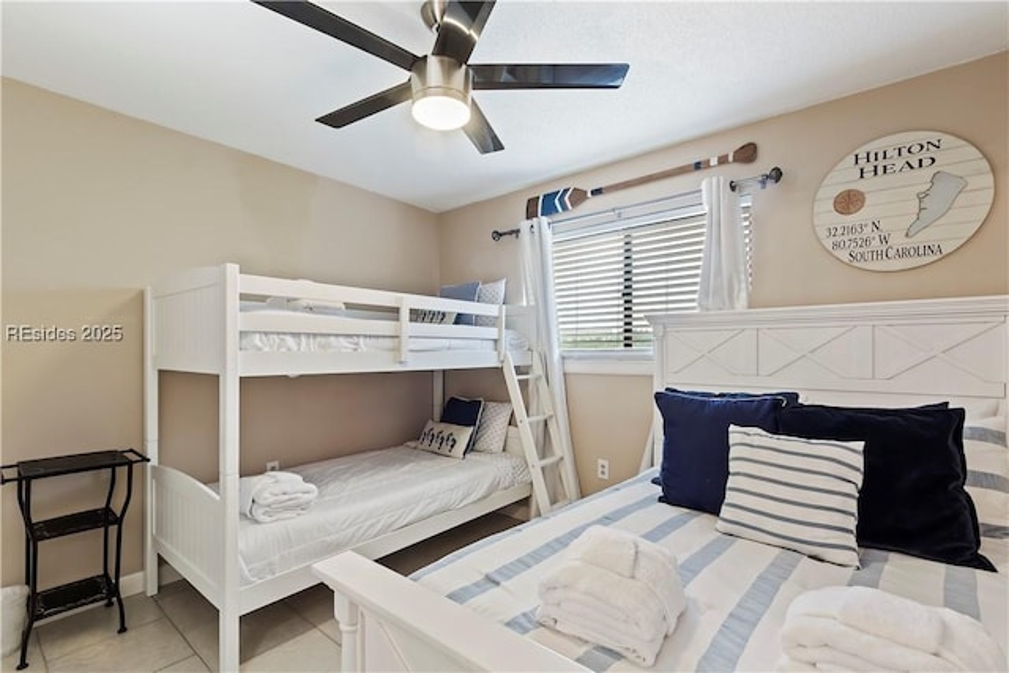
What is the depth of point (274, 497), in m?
2.035
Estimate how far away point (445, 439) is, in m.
3.216
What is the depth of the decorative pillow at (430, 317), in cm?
311.3
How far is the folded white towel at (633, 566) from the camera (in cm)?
104.8
